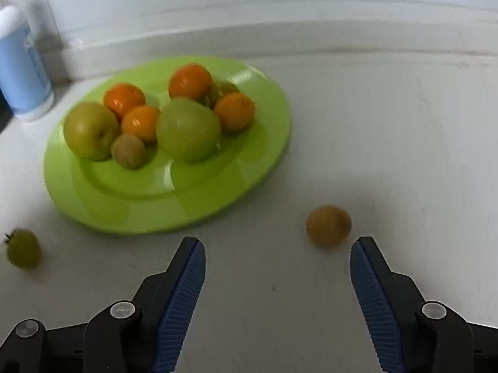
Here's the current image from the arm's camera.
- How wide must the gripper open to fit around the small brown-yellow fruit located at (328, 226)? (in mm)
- Somewhere near 29 millimetres.
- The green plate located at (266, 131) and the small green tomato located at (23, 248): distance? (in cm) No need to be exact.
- I'd say 21 centimetres.
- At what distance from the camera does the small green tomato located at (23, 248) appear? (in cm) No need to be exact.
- Maybe 19 centimetres.
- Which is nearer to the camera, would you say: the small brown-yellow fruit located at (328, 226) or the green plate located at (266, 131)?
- The small brown-yellow fruit is nearer the lens.
